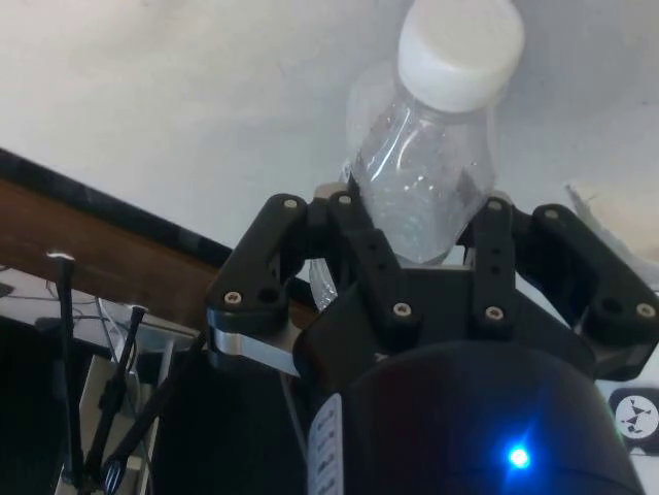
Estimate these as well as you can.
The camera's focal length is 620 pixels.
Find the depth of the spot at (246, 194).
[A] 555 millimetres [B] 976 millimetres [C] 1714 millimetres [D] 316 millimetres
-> [A] 555 millimetres
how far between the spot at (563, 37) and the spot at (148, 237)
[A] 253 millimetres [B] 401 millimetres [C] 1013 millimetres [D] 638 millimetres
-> [D] 638 millimetres
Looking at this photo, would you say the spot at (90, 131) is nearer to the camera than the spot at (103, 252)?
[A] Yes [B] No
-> [A] Yes
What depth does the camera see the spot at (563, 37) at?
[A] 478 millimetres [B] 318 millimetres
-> [B] 318 millimetres
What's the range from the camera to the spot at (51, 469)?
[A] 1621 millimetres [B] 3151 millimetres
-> [A] 1621 millimetres
